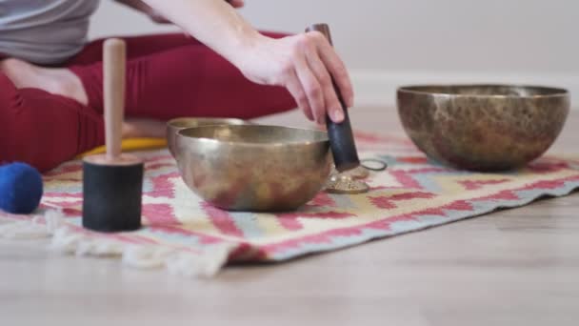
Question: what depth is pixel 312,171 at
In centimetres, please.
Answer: 141.0cm, roughly.

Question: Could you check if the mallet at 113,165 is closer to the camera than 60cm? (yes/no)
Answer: No.

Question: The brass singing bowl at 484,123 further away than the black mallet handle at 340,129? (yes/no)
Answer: Yes.

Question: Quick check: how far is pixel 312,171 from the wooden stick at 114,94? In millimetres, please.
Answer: Just about 251mm.

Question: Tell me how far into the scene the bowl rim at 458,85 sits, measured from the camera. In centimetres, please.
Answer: Somewhere near 193.7cm.

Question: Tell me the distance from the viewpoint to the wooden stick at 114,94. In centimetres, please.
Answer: Depth: 129.9cm.

